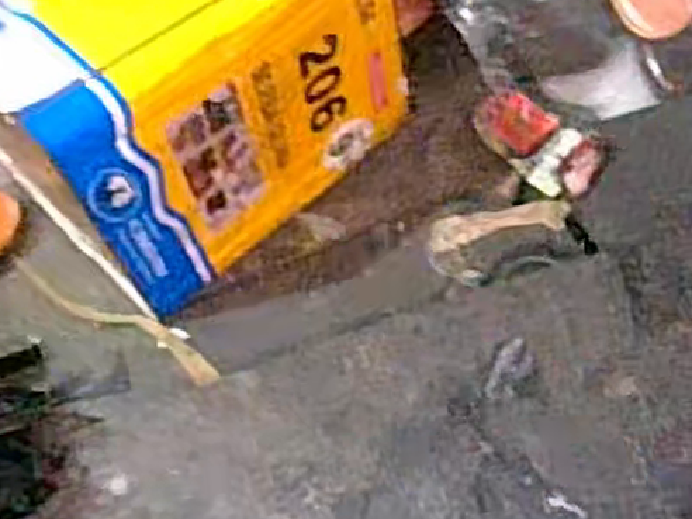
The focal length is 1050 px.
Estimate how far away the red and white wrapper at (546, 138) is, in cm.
85.6
